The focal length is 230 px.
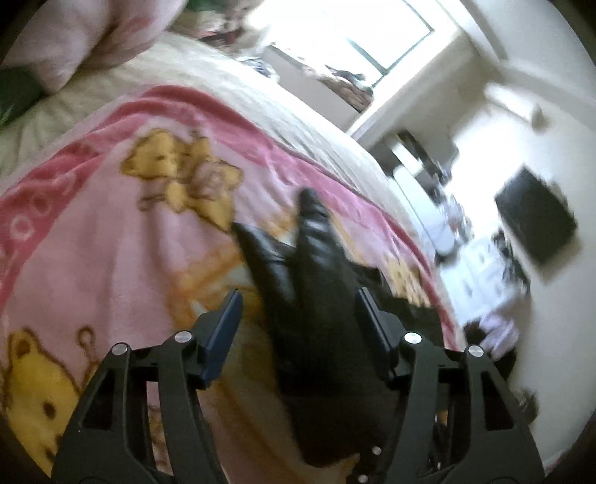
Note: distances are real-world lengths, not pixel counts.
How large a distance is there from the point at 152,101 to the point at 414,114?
2.918 meters

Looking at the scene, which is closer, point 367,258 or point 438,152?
point 367,258

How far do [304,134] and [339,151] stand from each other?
240 mm

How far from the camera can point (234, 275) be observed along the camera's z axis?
262 mm

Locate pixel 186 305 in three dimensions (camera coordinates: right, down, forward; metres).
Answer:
(-0.109, 0.068, 0.201)

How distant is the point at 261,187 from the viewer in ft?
1.363

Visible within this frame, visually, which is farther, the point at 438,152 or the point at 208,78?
the point at 438,152

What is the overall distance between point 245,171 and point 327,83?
2462 mm

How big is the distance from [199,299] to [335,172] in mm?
652

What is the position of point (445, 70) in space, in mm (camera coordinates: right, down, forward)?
(1798, -2016, 1779)

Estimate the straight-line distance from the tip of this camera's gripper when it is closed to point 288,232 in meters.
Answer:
0.257

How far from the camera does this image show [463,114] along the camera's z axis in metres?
2.076

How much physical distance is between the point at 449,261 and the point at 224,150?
5.558ft

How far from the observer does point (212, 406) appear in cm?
15.1

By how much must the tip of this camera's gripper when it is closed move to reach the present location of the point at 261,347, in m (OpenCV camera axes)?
(-0.038, 0.084, 0.093)

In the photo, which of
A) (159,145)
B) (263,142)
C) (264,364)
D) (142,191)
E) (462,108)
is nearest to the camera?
(264,364)

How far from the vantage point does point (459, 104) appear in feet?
6.882

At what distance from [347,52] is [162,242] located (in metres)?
3.293

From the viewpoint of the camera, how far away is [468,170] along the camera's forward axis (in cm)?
184.2

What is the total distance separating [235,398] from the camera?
0.555 ft

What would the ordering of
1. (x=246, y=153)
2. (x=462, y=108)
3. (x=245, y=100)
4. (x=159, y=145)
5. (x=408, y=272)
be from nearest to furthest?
(x=159, y=145) → (x=246, y=153) → (x=408, y=272) → (x=245, y=100) → (x=462, y=108)

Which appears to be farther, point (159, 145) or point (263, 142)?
point (263, 142)

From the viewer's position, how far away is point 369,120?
2347 mm

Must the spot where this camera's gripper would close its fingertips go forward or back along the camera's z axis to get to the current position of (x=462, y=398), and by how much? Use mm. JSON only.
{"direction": "back", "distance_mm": 83}

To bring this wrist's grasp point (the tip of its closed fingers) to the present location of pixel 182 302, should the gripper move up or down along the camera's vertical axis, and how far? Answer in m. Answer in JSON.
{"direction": "down", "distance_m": 0.029}

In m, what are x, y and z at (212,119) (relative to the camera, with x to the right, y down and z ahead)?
(-0.194, -0.270, 0.450)

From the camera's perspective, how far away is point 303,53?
208.5cm
